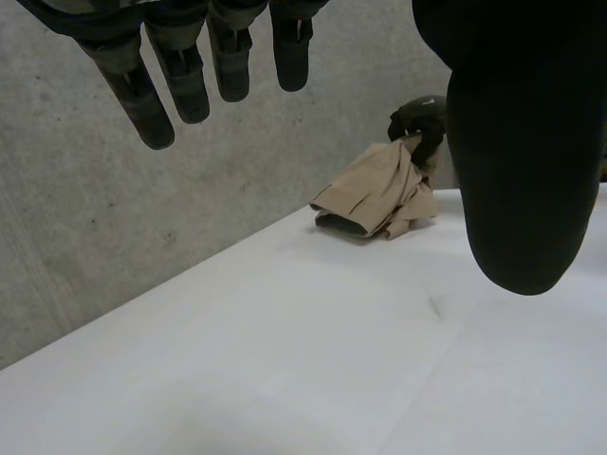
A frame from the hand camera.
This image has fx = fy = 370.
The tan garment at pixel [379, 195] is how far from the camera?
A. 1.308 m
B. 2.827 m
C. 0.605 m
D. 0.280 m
C. 0.605 m
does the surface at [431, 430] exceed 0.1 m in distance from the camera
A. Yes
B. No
A. Yes
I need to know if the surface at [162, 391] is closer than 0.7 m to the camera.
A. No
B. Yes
B. Yes
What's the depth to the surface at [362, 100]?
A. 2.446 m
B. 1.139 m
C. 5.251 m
B. 1.139 m
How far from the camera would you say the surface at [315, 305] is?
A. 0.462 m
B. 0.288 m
A. 0.462 m
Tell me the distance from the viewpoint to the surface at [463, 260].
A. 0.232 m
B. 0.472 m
B. 0.472 m
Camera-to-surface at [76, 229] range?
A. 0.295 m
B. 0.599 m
B. 0.599 m
